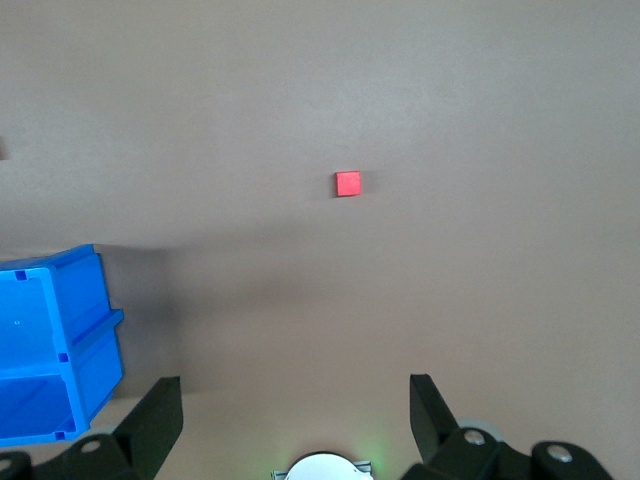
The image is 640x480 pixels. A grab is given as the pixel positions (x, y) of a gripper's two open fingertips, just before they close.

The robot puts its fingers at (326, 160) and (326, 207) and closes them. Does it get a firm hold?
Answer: No

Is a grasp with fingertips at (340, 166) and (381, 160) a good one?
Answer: No

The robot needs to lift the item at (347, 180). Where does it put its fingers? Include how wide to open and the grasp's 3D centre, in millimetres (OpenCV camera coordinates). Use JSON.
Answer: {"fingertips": [[330, 183], [364, 182]], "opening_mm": 53, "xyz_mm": [40, -92, 605]}

